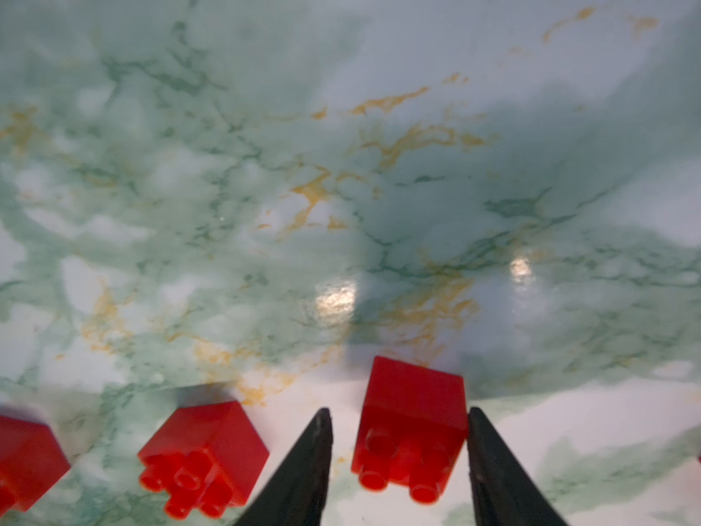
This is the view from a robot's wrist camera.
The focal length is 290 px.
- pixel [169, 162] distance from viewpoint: 9.3 cm
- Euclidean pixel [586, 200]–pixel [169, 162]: 11.6 cm
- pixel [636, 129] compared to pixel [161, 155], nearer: pixel [636, 129]
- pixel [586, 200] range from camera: 6.8 cm
